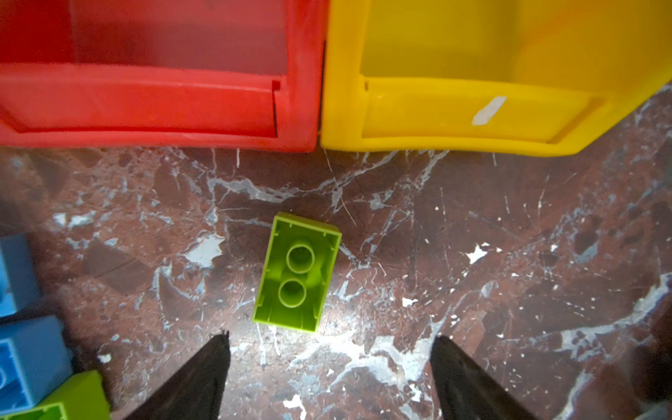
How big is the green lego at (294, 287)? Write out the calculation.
Real span ≈ 5.0 cm
Opposite edges: (286, 327), (309, 219)
Apparent span = sqrt((309 - 286)^2 + (327 - 219)^2) = 110 px
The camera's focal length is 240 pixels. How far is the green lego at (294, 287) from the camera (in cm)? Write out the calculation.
Depth = focal length * real span / apparent span = 240 * 5.0 / 110 = 10.9 cm
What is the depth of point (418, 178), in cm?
13.5
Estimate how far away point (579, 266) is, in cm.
15.2
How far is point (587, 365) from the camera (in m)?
0.161
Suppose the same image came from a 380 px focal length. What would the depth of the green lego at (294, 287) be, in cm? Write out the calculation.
Depth = focal length * real span / apparent span = 380 * 5.0 / 110 = 17.3 cm
